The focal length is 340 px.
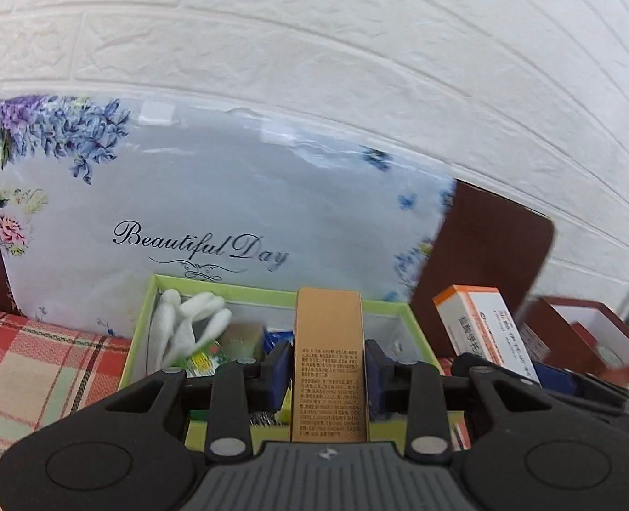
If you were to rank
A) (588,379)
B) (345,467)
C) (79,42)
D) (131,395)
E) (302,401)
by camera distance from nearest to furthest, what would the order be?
(345,467) < (131,395) < (302,401) < (588,379) < (79,42)

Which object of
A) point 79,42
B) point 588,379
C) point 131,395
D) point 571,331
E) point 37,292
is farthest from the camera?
point 571,331

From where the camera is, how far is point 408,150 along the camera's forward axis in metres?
0.327

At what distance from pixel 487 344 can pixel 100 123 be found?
0.335 m

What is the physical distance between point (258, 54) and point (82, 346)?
350 mm

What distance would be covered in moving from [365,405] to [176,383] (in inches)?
2.85

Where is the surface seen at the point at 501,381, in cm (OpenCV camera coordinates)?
(5.4, 3.6, 8.3)

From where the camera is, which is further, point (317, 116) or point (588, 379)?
point (317, 116)

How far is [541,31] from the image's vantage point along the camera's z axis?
271mm

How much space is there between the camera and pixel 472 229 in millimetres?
363

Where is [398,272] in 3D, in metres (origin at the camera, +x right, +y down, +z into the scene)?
(0.092, 0.019, 0.370)

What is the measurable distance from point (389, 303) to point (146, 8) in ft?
1.298

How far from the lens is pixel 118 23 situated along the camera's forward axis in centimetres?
21.5

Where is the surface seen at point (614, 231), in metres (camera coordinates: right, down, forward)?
(0.567, -0.050, 0.458)

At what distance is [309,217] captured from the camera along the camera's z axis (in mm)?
319

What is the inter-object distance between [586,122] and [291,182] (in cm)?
42.0

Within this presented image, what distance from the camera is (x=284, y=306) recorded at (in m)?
0.354

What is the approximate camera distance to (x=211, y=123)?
0.263 metres

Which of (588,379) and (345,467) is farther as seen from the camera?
(588,379)

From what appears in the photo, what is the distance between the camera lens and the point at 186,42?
240mm

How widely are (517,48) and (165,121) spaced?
372 millimetres

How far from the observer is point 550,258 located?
45.0cm
